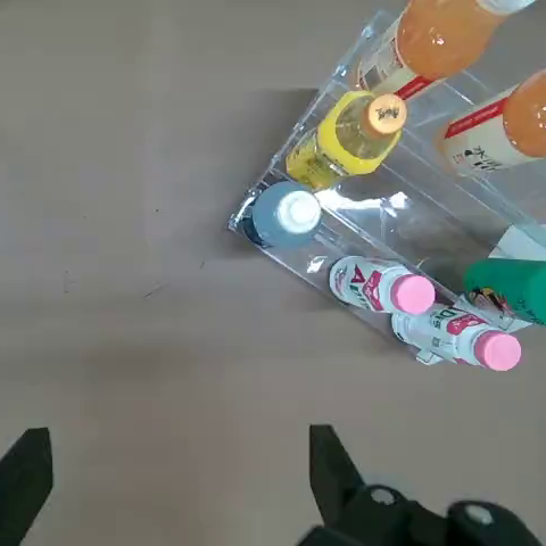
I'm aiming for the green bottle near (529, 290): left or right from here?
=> right
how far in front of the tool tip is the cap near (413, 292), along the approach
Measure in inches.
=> ~11.1 inches
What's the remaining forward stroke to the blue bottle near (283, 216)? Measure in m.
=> ~0.262 meters
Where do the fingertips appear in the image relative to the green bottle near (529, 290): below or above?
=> below
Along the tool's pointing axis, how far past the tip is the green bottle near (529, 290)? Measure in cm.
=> ~27.9 centimeters
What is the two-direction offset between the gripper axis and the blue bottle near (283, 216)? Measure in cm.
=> right by 7.7 centimeters, up by 7.9 centimeters
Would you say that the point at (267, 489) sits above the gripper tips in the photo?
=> no
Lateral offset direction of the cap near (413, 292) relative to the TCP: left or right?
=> right
